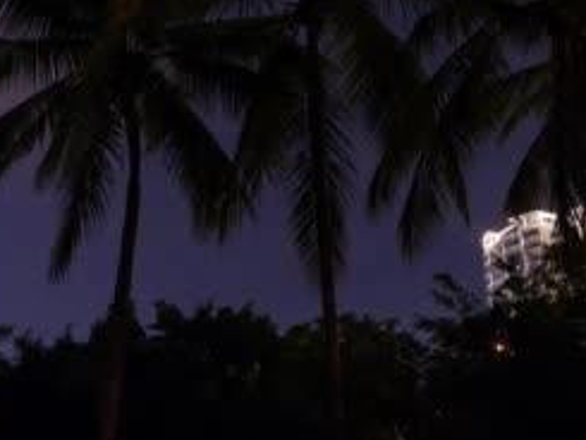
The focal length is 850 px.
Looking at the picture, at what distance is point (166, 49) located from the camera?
1197 cm

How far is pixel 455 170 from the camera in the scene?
11.7 m

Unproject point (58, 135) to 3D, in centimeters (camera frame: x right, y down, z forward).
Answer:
(-301, -110, 1100)

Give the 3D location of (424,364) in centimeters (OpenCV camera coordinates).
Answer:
(266, 290, 1741)

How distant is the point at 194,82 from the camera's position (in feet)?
39.5

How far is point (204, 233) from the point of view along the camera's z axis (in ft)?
39.3

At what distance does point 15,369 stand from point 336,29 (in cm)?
1621

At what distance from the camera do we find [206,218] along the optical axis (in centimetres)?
1202

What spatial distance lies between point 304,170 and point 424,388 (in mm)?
7645

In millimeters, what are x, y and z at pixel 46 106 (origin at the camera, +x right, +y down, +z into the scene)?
(-3322, -1543, 11513)

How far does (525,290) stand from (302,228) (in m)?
8.88

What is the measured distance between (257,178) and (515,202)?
4550 mm

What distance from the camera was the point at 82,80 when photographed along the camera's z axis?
855 centimetres

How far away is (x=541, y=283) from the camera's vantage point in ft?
65.6

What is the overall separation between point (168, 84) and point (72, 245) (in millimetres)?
2602

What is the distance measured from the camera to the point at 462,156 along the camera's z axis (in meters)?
12.0

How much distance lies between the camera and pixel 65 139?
11.0 meters
